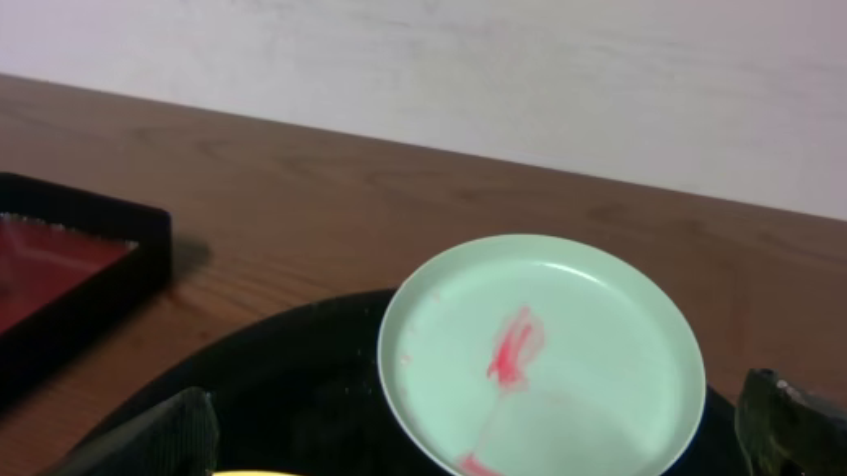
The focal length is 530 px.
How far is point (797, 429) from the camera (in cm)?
7.8
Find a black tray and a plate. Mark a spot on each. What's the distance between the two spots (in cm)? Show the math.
Black tray: pixel (287, 372), depth: about 30.8 cm
Plate: pixel (539, 356), depth: about 32.1 cm
Difference in the image plane: about 14.9 cm
Depth difference = 32.1 - 30.8 = 1.3 cm
Straight-line distance = sqrt(difference in the image plane^2 + depth difference^2) = sqrt(14.9^2 + 1.3^2) = 15.0 cm
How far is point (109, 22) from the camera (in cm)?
64.0
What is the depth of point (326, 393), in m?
0.299
